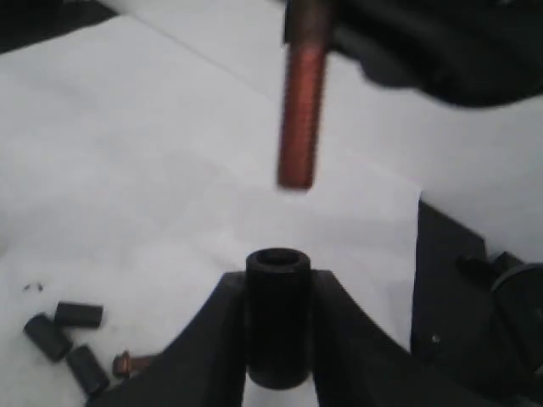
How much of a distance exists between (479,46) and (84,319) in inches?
12.75

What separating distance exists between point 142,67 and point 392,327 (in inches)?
19.70

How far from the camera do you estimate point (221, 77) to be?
71.5 centimetres

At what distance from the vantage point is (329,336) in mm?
86

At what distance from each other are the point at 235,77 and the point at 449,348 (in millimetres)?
512

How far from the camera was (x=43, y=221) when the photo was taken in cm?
38.8

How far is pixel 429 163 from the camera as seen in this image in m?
0.672

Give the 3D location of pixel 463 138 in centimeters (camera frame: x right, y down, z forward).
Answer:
(28.7, -7.0, 63.2)

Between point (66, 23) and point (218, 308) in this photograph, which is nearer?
point (218, 308)

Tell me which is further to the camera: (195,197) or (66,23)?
(66,23)

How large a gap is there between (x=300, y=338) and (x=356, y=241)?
0.456m

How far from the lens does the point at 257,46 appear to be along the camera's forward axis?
668mm

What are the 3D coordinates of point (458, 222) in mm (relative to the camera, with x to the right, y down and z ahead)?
(308, 61, 697)

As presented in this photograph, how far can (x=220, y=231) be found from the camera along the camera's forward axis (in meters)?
0.466

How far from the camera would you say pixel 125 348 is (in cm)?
33.8

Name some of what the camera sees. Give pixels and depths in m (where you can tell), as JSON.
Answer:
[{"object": "copper bolt", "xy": [299, 119]}, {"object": "black sleeve", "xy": [279, 318], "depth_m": 0.103}]

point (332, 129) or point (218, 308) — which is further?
point (332, 129)

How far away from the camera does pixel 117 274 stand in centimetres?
38.1
